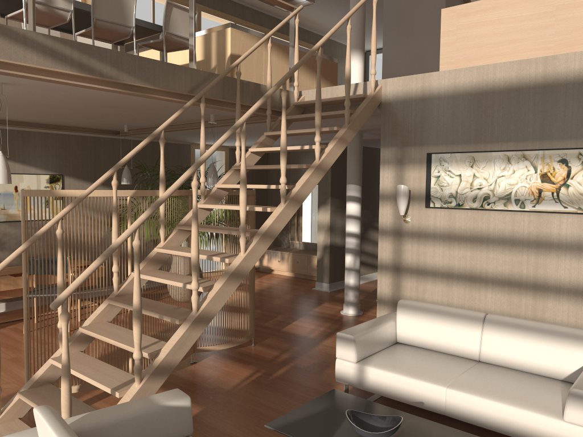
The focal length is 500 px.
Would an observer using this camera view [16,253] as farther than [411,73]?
No

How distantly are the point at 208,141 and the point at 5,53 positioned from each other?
526cm

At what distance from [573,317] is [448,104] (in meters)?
1.97

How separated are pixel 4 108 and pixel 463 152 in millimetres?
4697

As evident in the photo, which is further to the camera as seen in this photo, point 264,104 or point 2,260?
point 2,260

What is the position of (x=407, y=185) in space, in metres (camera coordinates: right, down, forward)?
(1.07, -0.31, 4.64)

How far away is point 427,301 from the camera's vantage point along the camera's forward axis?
15.0 feet

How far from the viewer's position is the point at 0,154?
13.2 ft

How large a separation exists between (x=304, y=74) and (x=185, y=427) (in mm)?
5549

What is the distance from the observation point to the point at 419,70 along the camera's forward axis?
8.39 meters

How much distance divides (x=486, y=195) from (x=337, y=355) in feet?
5.88

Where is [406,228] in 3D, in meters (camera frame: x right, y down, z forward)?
(1.06, 0.09, 4.67)

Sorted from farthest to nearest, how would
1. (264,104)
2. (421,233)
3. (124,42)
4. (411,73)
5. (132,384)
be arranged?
(411,73), (124,42), (264,104), (421,233), (132,384)

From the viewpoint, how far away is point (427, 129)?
14.7 ft

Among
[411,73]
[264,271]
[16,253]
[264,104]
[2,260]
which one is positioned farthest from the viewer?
[264,271]

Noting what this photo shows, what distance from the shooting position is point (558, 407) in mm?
3010

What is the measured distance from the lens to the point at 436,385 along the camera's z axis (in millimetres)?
3364

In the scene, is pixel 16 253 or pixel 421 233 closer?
pixel 16 253

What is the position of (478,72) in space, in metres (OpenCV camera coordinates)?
(1.55, -1.21, 4.18)

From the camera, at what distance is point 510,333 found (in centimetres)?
366

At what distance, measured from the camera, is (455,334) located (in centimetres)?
390

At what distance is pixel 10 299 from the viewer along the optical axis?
6.62 metres

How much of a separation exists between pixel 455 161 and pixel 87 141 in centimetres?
533
